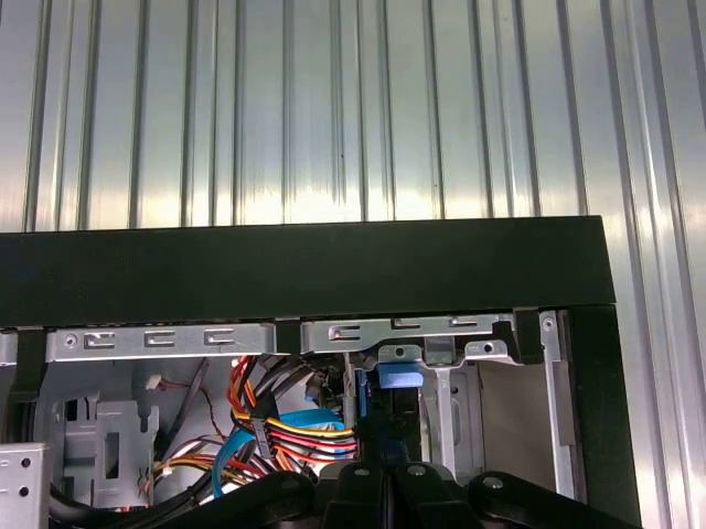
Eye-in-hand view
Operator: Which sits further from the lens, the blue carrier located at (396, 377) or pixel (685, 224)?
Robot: pixel (685, 224)
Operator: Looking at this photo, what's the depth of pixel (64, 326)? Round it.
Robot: approx. 16 centimetres
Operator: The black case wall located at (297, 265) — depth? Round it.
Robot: approx. 16 centimetres
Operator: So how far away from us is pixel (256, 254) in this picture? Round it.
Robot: approx. 16 centimetres
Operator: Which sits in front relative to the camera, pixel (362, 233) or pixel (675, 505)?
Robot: pixel (362, 233)
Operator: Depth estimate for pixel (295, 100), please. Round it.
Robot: approx. 36 centimetres
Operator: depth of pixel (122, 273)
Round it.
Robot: approx. 16 centimetres
